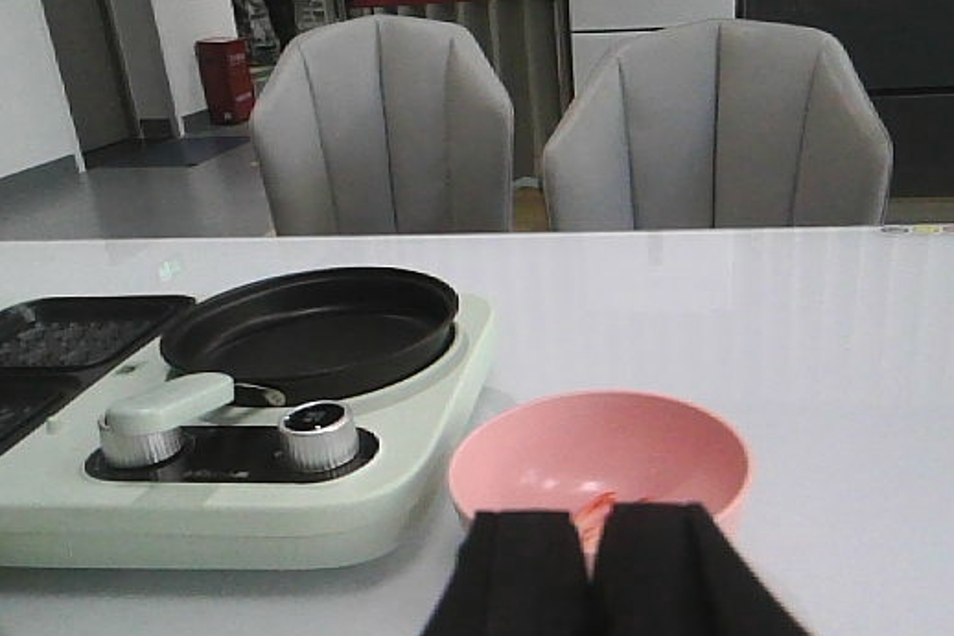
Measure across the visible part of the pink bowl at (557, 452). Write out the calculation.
Real size: about 13.0 cm
Opposite edges: (456, 453), (750, 465)
Apparent size = sqrt((750 - 456)^2 + (465 - 453)^2) = 294 px
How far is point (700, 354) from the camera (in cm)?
63.6
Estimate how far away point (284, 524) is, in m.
0.382
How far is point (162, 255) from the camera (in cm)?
92.3
